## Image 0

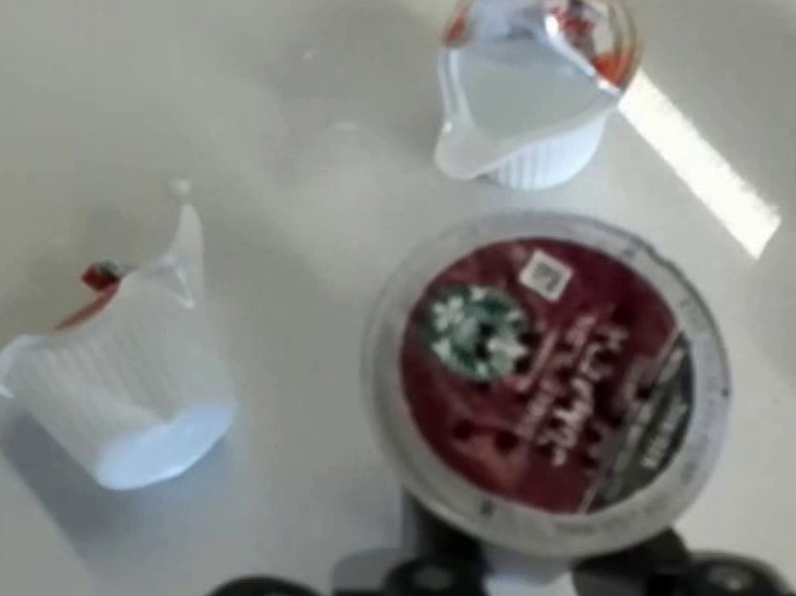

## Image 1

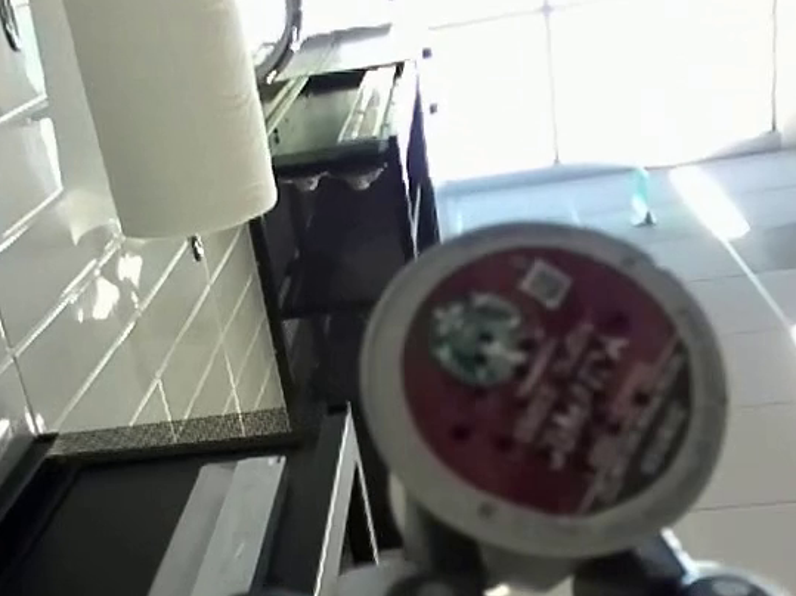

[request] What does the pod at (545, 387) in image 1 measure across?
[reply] 1.8 inches
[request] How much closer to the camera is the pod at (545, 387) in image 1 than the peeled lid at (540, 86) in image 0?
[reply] 1.7 inches
